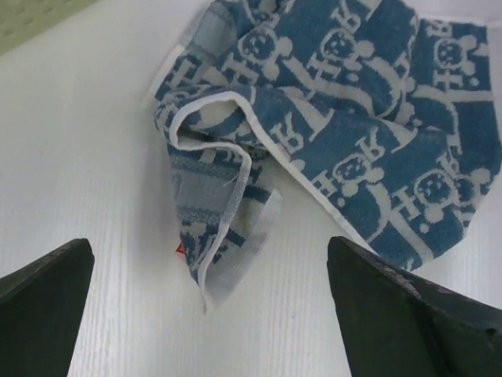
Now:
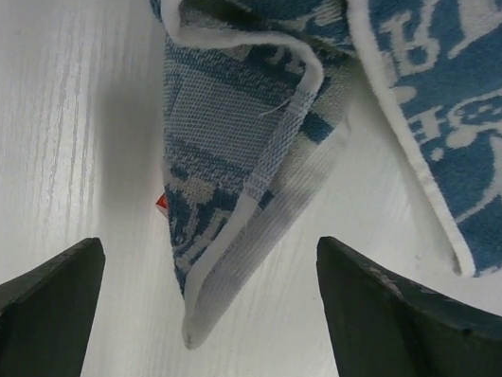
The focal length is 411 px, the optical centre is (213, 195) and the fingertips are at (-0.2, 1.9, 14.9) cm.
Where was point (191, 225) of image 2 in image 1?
[196, 249]
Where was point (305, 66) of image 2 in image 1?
[242, 157]
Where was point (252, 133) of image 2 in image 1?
[222, 194]
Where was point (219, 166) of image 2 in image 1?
[207, 213]
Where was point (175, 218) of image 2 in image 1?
[188, 248]
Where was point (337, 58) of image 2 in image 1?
[263, 156]
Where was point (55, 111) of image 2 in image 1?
[110, 211]
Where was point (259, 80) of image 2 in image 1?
[222, 170]
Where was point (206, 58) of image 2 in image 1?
[193, 164]
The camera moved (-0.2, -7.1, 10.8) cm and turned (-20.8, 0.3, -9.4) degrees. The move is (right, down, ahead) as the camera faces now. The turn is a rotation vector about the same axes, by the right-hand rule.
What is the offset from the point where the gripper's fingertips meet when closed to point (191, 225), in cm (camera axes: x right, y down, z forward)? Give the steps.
In image 1: (196, 249)
Lens distortion: small
With the camera's turn undone = (196, 249) rotated by (20.8, -0.3, 9.4) degrees = (197, 95)
Disparity in y = 95 - 225 = -130 px
Pixels from centre = 95 - 195 = -100 px
Depth = (focal length * move down - pixels from centre * move ahead) / disparity = (411 * (-7.1) - (-100) * 10.8) / (-130) = (-2918.1 - (-1080)) / (-130) = -1838.1 / (-130) = 14.1 cm
Right of the camera = (x - centre x) * depth / focal length = (191 - 213) * 14.1 / 411 = -0.8 cm
Down from the camera = (y - centre y) * depth / focal length = (225 - 195) * 14.1 / 411 = 1.0 cm
Offset = (right, down, depth) - fingertips = (-0.8, 1.0, 14.1) - (-0.2, 1.9, 14.9) = (-0.6, -0.9, -0.8) cm
Between the fingers? maybe
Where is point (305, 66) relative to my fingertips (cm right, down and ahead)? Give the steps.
In image 1: (242, 157)
Lens distortion: small
With the camera's turn undone = (242, 157) rotated by (20.8, -0.3, 9.4) degrees = (262, 1)
Disparity in y = 1 - 66 = -65 px
Pixels from centre = 1 - 195 = -194 px
Depth = (focal length * move down - pixels from centre * move ahead) / disparity = (411 * (-7.1) - (-194) * 10.8) / (-65) = (-2918.1 - (-2095.2)) / (-65) = -822.9 / (-65) = 12.7 cm
Right of the camera = (x - centre x) * depth / focal length = (305 - 213) * 12.7 / 411 = 2.8 cm
Down from the camera = (y - centre y) * depth / focal length = (66 - 195) * 12.7 / 411 = -4.0 cm
Offset = (right, down, depth) - fingertips = (2.8, -4.0, 12.7) - (-0.2, 1.9, 14.9) = (3.0, -5.9, -2.2) cm
Between the fingers? no
